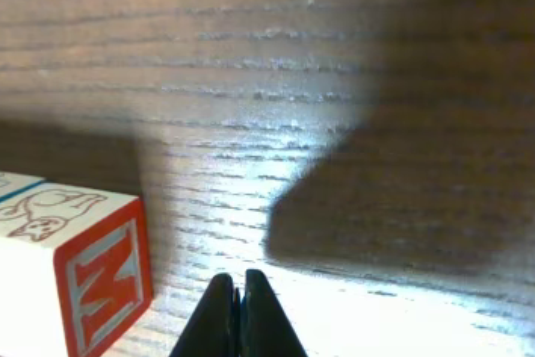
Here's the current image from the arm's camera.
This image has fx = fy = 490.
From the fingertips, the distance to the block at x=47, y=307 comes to 1.4 in.
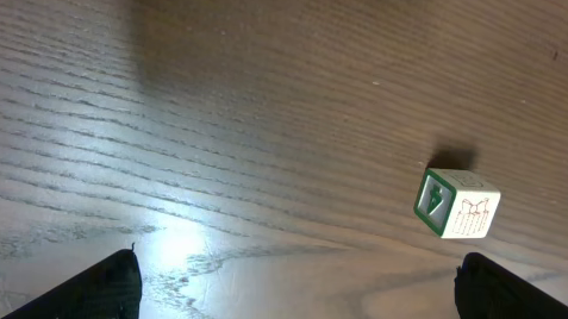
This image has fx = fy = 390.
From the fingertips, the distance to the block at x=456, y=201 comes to 5.3 in.
